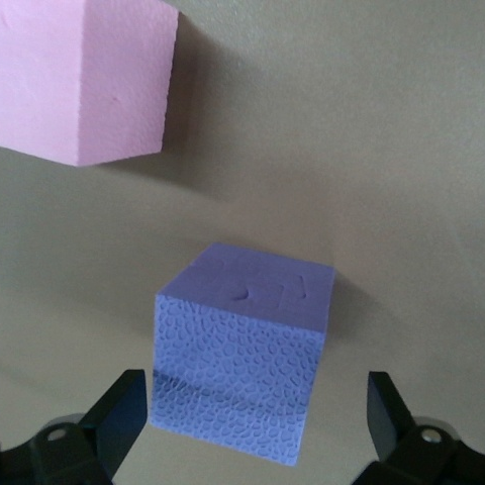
(1) To aim at the pink block at pixel [61, 80], where should the TCP go, across and up or down?
Solution: 5.6 cm left, 11.6 cm up
(2) how much do we translate the arm in the plane normal to the approach direction to target the purple block at pixel [240, 320]
Solution: 0.3 cm left, 4.0 cm up
